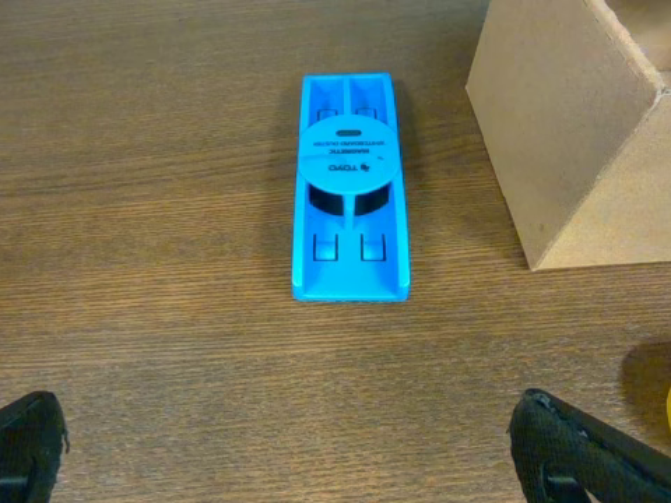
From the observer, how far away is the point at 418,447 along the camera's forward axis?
181 millimetres

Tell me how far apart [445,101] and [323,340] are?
0.171m

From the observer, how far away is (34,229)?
9.37 inches

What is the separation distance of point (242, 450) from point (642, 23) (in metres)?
0.303

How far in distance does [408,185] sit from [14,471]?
214mm

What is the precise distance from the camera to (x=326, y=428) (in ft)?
0.606

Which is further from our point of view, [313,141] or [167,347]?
[313,141]

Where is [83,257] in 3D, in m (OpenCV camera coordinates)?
(-0.134, 0.003, 0.228)

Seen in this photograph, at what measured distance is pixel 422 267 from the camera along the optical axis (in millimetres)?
224

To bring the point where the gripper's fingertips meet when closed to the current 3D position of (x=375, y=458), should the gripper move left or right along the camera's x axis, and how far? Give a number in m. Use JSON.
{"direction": "right", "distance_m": 0.025}

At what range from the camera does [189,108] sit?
288mm

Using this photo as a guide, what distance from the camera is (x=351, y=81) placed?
271 millimetres

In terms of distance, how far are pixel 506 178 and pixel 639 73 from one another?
0.097 metres

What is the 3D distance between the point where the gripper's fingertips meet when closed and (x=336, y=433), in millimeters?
98

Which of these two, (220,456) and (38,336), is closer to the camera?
(220,456)

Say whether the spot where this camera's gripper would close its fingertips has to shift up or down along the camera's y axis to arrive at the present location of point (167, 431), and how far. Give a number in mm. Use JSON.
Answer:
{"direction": "down", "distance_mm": 41}

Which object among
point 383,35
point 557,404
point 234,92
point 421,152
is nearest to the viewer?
point 557,404

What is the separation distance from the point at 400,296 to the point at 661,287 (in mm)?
119

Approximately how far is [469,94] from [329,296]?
0.164 m

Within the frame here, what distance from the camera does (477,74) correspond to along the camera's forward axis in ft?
0.888

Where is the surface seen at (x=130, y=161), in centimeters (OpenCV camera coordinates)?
(-12.4, -5.5, 26.4)

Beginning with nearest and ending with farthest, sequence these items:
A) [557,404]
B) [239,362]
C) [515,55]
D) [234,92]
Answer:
[557,404] → [239,362] → [515,55] → [234,92]

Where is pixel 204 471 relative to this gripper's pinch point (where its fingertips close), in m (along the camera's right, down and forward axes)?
(-0.042, 0.054, 0.081)

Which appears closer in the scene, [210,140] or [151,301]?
[151,301]

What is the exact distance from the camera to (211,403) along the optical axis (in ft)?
0.623

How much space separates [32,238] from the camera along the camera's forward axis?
235 millimetres

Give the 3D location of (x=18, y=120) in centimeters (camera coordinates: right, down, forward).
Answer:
(-21.4, -8.8, 28.6)
